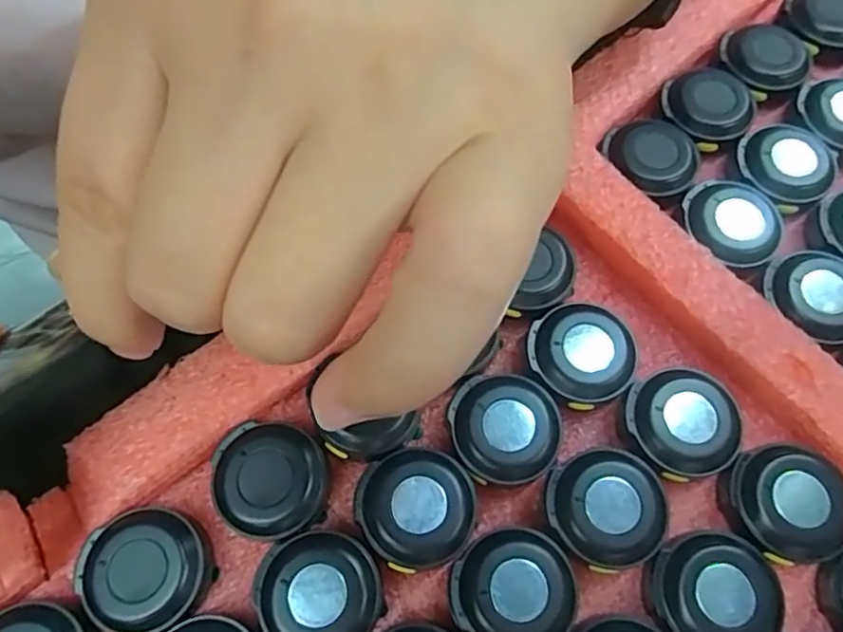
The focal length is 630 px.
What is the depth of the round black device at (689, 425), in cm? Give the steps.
Edge pixels: (623, 425), (742, 425)
Real size ≈ 3.2 cm
Size in pixels = 742 − 623 = 119 px
Distance from the camera = focal length × real size ÷ size in pixels = 630 × 3.2 ÷ 119 = 16.9 cm
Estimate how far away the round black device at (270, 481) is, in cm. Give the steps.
Edge pixels: (273, 422), (274, 540)
Real size ≈ 3.1 cm
Size in pixels = √((274 − 273)² + (540 − 422)²) = 118 px
Distance from the camera = focal length × real size ÷ size in pixels = 630 × 3.1 ÷ 118 = 16.6 cm
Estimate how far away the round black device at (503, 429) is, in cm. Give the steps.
Edge pixels: (448, 424), (561, 424)
Real size ≈ 3.1 cm
Size in pixels = 561 − 448 = 113 px
Distance from the camera = focal length × real size ÷ size in pixels = 630 × 3.1 ÷ 113 = 17.3 cm
